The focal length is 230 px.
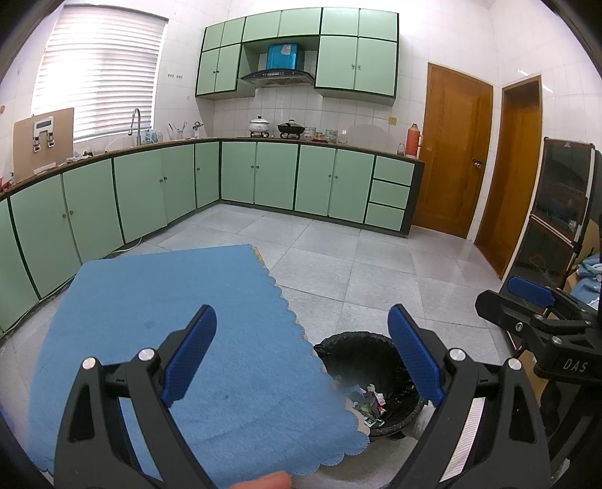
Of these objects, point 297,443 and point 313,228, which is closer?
point 297,443

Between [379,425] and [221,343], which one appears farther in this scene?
[379,425]

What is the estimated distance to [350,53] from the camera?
5.270ft

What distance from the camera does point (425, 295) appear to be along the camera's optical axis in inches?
52.60

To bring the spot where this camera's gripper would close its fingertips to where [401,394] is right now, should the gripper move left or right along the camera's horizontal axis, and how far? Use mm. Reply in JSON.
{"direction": "right", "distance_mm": 287}

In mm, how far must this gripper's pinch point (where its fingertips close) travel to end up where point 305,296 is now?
1153

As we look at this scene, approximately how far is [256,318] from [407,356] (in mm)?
337

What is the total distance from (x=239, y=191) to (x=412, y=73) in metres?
2.422

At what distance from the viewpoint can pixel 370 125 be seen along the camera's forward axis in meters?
2.258

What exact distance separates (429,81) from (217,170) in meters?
2.630

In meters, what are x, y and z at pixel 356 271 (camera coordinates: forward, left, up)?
(1.541, -0.359, -0.163)

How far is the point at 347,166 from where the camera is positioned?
201.0 centimetres

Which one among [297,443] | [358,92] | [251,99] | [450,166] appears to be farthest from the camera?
[251,99]

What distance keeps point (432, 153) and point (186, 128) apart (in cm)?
287.3

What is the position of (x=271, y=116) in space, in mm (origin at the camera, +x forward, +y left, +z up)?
(2501, 393, 1594)

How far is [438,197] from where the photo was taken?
2.337 metres

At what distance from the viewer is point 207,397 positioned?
0.242m

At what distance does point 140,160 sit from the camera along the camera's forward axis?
1336mm

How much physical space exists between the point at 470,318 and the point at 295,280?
114.8cm

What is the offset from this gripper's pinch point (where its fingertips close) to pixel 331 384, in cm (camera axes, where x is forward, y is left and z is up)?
(15.9, -4.1, -16.2)

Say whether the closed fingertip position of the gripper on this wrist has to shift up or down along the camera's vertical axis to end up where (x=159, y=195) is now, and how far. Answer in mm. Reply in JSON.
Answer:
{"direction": "up", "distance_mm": 460}

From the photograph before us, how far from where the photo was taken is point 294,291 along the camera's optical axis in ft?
4.226

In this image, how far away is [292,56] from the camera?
74.06 inches

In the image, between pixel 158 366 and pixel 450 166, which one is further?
pixel 450 166

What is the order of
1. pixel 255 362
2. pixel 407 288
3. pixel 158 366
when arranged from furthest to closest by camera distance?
pixel 407 288 > pixel 255 362 > pixel 158 366

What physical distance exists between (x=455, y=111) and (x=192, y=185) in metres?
2.957

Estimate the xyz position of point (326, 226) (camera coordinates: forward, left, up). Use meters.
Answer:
(2.225, -0.227, 0.200)
